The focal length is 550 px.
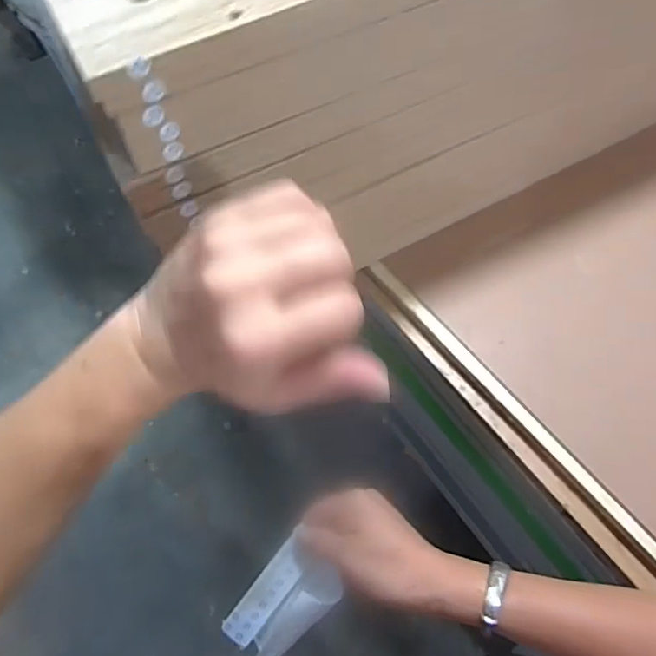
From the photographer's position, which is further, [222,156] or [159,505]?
[159,505]

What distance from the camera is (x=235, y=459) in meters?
1.33

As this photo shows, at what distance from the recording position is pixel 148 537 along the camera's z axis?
3.968 ft

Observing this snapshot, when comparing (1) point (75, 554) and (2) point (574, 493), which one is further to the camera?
(1) point (75, 554)

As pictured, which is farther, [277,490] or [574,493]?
[277,490]

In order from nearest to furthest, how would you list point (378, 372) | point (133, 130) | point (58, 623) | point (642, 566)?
point (378, 372) < point (133, 130) < point (642, 566) < point (58, 623)

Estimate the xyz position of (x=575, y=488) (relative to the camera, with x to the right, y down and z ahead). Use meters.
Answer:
(0.184, 0.119, 0.407)

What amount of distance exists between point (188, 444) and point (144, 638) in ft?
1.39

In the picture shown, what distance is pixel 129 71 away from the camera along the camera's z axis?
249 millimetres

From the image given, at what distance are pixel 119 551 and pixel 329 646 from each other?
0.49 metres

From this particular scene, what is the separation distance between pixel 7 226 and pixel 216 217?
1691 millimetres

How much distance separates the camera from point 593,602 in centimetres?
33.2

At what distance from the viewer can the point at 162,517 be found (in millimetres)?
1243

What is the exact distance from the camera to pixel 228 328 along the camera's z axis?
0.22 metres

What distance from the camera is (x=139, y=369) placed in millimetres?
263

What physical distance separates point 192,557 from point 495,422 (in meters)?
0.99

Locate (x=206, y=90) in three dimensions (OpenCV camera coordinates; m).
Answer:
(-0.062, -0.120, 0.286)

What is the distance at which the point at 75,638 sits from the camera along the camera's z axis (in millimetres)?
1048

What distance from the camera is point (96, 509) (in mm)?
1209

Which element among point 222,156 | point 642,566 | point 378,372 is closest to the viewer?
point 378,372

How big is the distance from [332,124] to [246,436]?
1.09 m

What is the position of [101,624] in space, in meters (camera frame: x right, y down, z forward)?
(-0.458, 0.598, 1.082)

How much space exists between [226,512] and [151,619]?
266 mm
